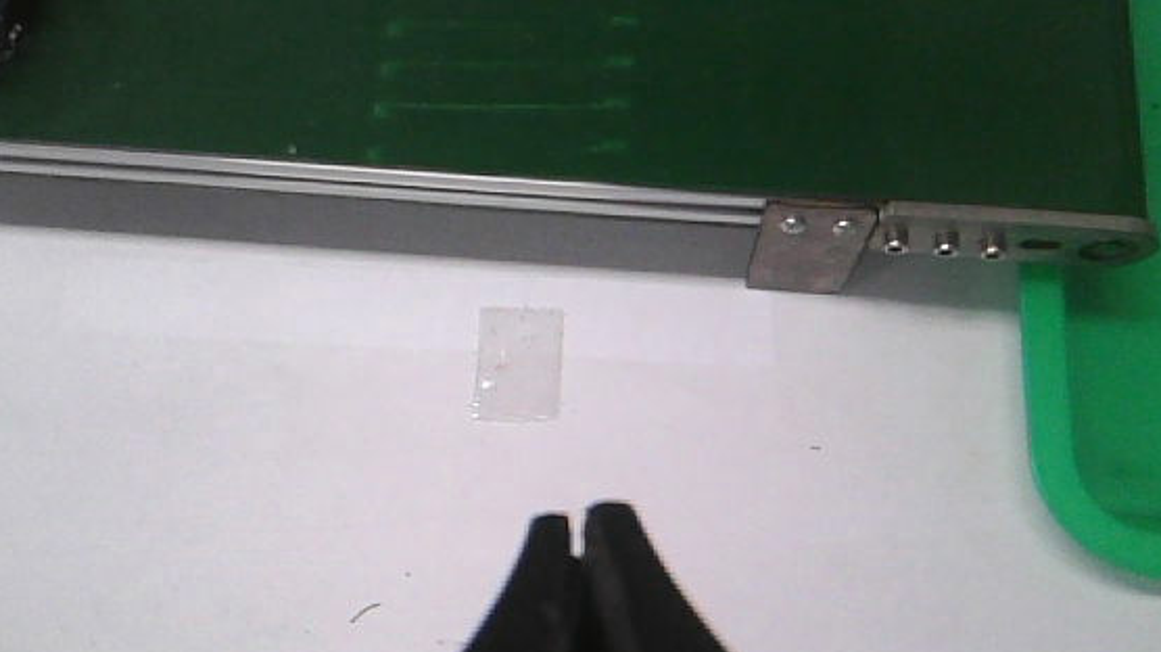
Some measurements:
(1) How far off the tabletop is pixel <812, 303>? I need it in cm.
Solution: 0.0
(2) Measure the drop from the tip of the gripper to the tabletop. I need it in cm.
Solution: 21.9
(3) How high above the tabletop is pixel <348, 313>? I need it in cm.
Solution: 0.0
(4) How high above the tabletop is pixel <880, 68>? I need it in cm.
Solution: 7.0
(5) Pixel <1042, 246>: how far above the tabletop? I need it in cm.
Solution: 5.7
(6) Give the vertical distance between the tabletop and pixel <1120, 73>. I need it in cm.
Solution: 6.9
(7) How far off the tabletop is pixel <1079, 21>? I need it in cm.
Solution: 7.0
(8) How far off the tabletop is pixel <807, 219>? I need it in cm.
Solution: 5.9
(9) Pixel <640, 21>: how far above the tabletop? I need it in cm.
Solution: 7.0
